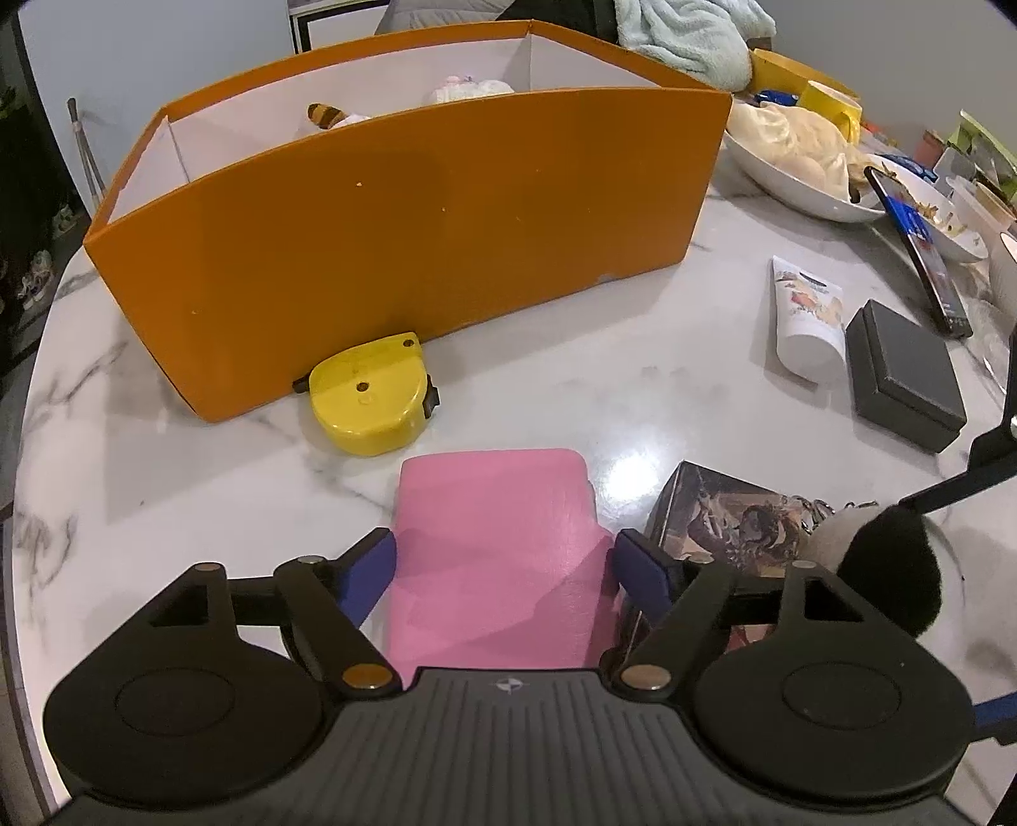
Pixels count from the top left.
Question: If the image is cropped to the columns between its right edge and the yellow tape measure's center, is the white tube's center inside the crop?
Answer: yes

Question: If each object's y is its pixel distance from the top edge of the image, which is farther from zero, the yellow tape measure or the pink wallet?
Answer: the pink wallet

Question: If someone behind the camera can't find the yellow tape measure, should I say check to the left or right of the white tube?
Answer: left

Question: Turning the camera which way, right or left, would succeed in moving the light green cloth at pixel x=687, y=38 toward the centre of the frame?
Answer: right

